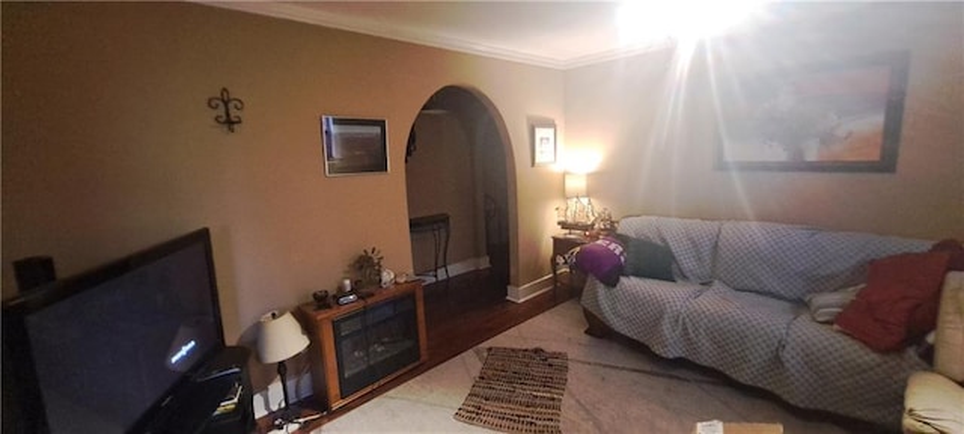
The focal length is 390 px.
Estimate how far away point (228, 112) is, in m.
2.037
